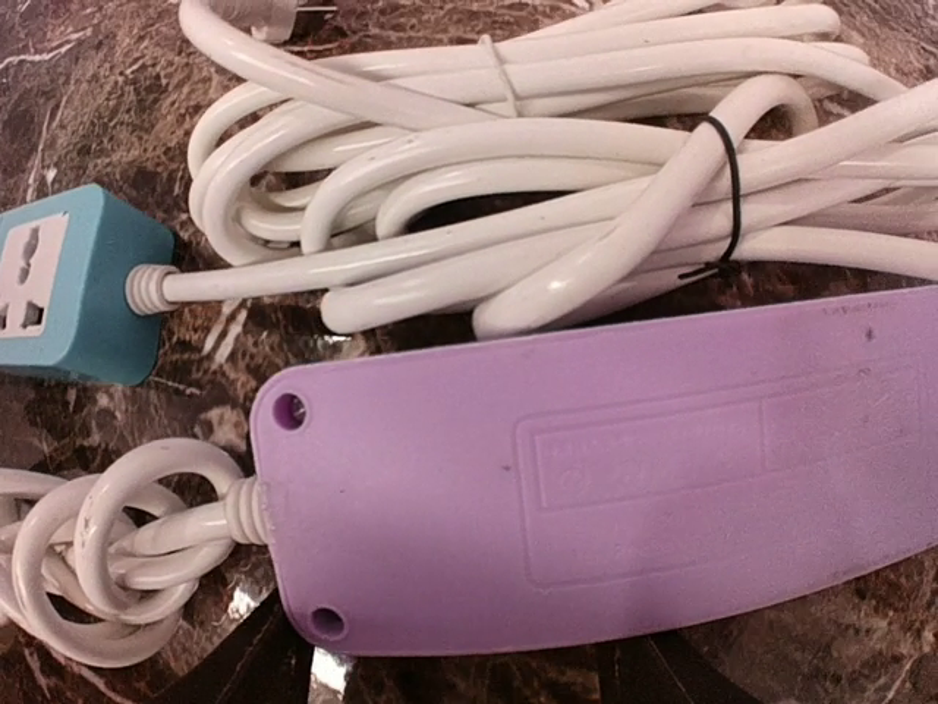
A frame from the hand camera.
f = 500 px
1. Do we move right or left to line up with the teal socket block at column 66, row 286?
Left.
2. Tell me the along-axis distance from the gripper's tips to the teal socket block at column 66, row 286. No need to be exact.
That'd be 3 cm.
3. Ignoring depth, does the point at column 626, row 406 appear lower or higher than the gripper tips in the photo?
The point at column 626, row 406 is higher in the photo.
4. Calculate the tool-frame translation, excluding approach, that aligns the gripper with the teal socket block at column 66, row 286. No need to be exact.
It's 9 cm left and 6 cm up in the gripper's frame.
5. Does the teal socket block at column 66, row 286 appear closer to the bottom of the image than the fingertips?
No.
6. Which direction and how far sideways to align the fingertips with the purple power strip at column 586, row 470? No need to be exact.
That's 2 cm right.
